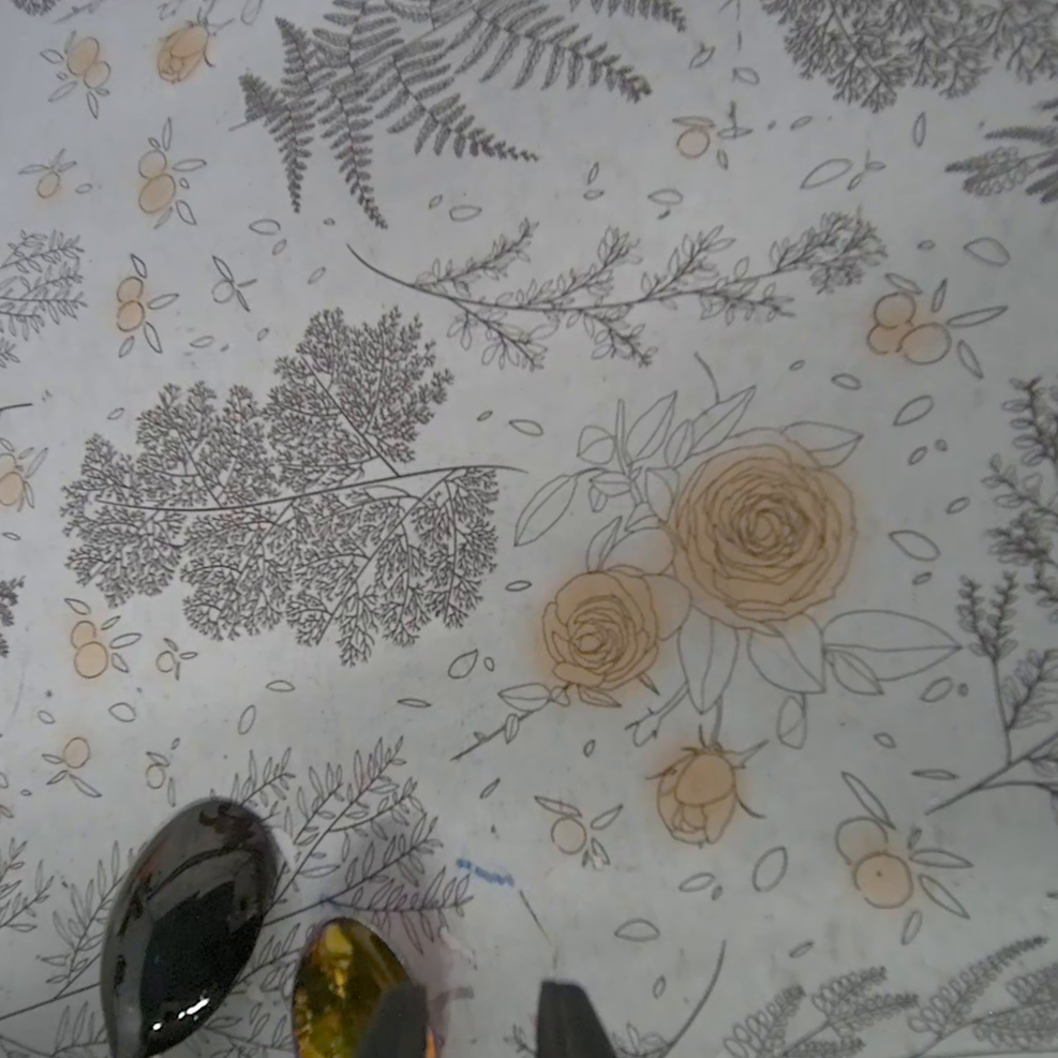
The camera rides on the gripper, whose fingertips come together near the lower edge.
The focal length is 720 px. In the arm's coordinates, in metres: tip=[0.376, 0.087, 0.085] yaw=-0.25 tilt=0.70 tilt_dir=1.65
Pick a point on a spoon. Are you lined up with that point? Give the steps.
Spoon: pixel (193, 897)
Going straight down, the gripper lands at: (564, 923)
Gap right in the picture: about -0.086 m
Gap up in the picture: about 0.002 m
Picture right, in the arm's axes = (cos(yaw), sin(yaw)) = (cos(-0.25), sin(-0.25)) = (0.969, -0.247)
Picture up, in the arm's axes = (-sin(yaw), cos(yaw)) = (0.247, 0.969)
Move = gap right * picture right + gap up * picture up = -0.086 * (0.969, -0.247) + 0.002 * (0.247, 0.969) = (-0.083, 0.023) m
New position = tip + move = (0.376, 0.087) + (-0.083, 0.023) = (0.293, 0.110) m
Length of the move = sqrt((-0.083)^2 + 0.023^2) = 0.086 m
Lined up (within 0.02 m)? 0.086 >= 0.02, so no
